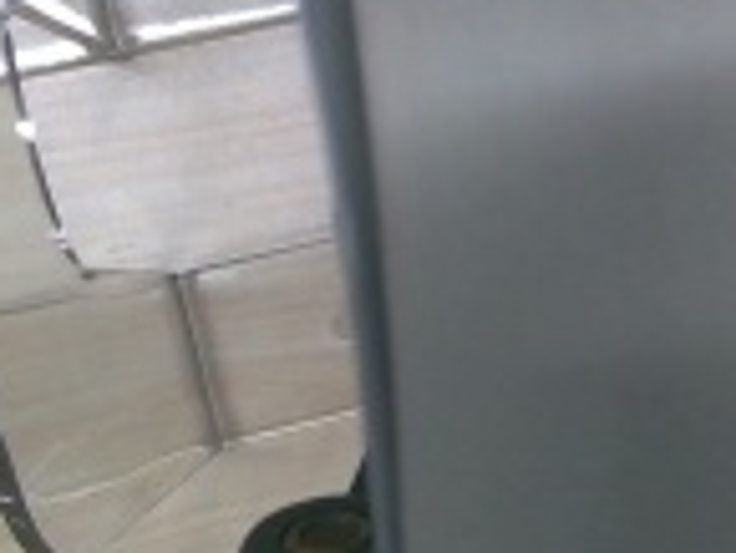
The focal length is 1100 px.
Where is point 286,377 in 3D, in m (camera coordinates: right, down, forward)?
(-0.019, 0.026, 0.288)

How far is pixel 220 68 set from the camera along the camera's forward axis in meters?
0.29

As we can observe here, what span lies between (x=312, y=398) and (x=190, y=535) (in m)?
0.05

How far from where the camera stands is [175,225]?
289mm

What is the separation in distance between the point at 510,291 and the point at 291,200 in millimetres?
236

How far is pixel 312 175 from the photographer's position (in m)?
0.29

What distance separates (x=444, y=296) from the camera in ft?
0.18

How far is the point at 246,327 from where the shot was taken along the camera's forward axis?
28.9 centimetres

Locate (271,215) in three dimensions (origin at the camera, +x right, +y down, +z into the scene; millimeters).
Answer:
(-23, -15, 288)

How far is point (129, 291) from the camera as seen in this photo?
0.952ft

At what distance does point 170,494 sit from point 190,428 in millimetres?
17

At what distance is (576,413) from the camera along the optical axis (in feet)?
0.17

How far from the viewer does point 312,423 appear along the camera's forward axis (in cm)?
28.8

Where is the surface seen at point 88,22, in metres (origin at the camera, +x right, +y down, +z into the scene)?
(-0.066, -0.062, 0.289)

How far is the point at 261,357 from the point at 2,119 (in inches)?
3.33

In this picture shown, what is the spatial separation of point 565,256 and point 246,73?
24.3 centimetres

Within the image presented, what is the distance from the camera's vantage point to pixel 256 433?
0.949 ft

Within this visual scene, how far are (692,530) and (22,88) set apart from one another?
0.26 m
